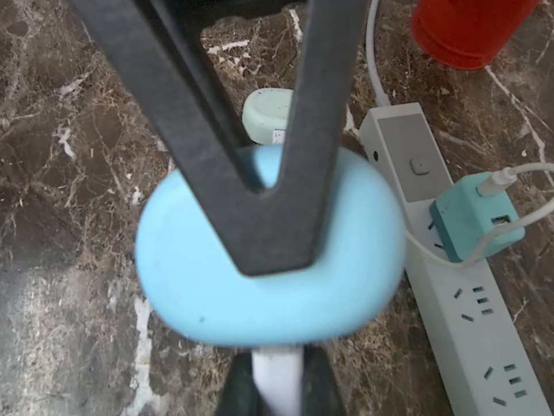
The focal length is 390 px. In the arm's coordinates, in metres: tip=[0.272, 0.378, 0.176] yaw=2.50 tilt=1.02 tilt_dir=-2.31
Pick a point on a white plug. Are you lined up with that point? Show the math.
White plug: at (278, 398)
Going straight down, the gripper lands at: (281, 371)
Error right in the image: about -0.003 m
Error up in the image: about -0.006 m
Image right, in the arm's axes = (cos(yaw), sin(yaw)) = (cos(2.50), sin(2.50)) = (-0.801, 0.598)
Image up, in the arm's axes = (-sin(yaw), cos(yaw)) = (-0.598, -0.801)
Move = error right * image right + error up * image up = -0.003 * (-0.801, 0.598) + (-0.006) * (-0.598, -0.801) = (0.006, 0.003) m
New position = tip + move = (0.272, 0.378) + (0.006, 0.003) = (0.278, 0.381) m
Distance to move = sqrt(0.006^2 + 0.003^2) = 0.007 m
Lined up (within 0.02 m)? 0.007 < 0.02, so yes
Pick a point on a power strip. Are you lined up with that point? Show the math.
Power strip: at (487, 316)
Going straight down, the gripper lands at: (281, 371)
Error right in the image: about 0.147 m
Error up in the image: about 0.037 m
Image right, in the arm's axes = (cos(yaw), sin(yaw)) = (cos(2.50), sin(2.50)) = (-0.801, 0.598)
Image up, in the arm's axes = (-sin(yaw), cos(yaw)) = (-0.598, -0.801)
Move = error right * image right + error up * image up = 0.147 * (-0.801, 0.598) + 0.037 * (-0.598, -0.801) = (-0.140, 0.058) m
New position = tip + move = (0.272, 0.378) + (-0.140, 0.058) = (0.132, 0.436) m
Distance to move = sqrt((-0.140)^2 + 0.058^2) = 0.152 m
Lined up (within 0.02 m)? 0.152 >= 0.02, so no
